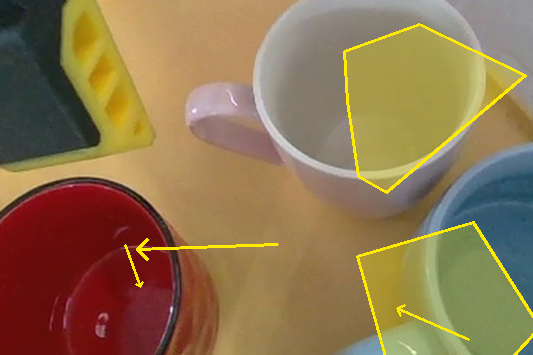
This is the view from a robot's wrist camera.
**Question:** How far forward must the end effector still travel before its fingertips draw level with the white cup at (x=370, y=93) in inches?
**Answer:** 7.4 in

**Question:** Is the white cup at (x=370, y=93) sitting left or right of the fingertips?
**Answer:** Right

